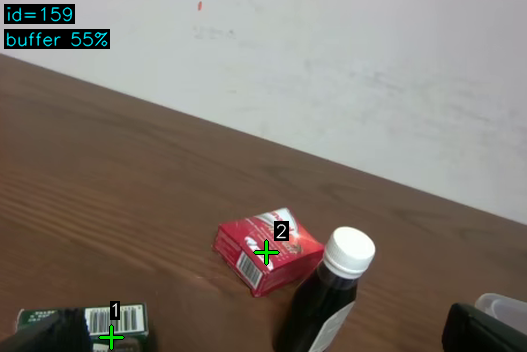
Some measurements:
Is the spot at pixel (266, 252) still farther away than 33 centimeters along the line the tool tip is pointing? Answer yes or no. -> no
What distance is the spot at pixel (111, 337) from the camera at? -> Looking through the camera, the spot at pixel (111, 337) is about 20.0 centimeters away.
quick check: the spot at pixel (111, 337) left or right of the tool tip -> Horizontally, the spot at pixel (111, 337) is offset from the gripper to the left.
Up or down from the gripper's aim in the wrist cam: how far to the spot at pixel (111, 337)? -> In the gripper's frame, the spot at pixel (111, 337) sits relative to its pointing line, up or down, at 8.6 centimeters down.
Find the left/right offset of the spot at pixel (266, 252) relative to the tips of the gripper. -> For the fingers to line up with the spot at pixel (266, 252), the hand should shift 0.8 centimeters to the right.
